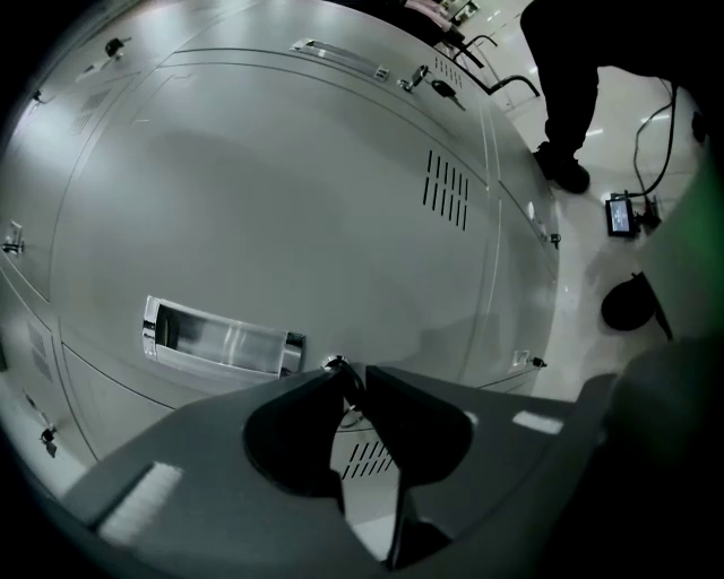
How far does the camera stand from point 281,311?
0.290 feet

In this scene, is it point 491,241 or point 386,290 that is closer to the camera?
point 386,290

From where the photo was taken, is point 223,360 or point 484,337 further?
point 484,337

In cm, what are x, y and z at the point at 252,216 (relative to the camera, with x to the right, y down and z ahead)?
(-6.1, -3.9, 8.1)

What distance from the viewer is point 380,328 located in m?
0.110

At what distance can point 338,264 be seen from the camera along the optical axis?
0.326 ft

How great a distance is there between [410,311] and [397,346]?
2.6 cm

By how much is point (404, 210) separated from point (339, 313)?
0.084 metres

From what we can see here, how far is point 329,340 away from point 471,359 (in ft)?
0.472

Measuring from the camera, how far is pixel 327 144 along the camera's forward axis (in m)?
0.093

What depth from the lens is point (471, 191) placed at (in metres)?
0.143

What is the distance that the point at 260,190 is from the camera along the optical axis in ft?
0.268

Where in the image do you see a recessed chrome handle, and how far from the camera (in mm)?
[222,336], 77 mm

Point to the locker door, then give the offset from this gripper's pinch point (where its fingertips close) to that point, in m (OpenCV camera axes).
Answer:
(283, 204), offset (-0.053, -0.101, -0.023)

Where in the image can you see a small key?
(351, 385)

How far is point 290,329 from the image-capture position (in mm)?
90

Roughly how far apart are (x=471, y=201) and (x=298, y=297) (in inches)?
7.00

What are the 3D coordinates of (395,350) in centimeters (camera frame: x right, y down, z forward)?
(2.3, 4.4, 11.4)

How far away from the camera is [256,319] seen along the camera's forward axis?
3.30 inches

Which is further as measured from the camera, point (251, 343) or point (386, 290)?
point (386, 290)
